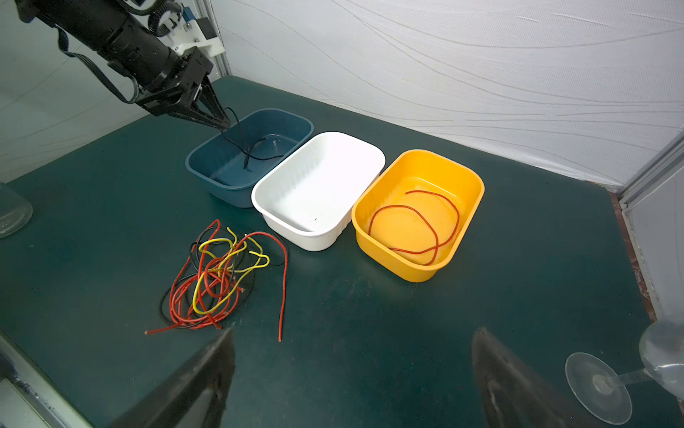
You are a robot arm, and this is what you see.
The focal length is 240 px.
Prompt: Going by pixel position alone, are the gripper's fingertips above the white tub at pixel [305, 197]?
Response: No.

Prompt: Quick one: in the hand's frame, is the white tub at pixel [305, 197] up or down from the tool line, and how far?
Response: Down by 0.114 meters.

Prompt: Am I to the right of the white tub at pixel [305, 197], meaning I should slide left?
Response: Yes.

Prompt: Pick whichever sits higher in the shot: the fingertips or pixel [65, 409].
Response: The fingertips.

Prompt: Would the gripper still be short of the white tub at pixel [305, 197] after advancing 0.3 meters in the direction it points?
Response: Yes.

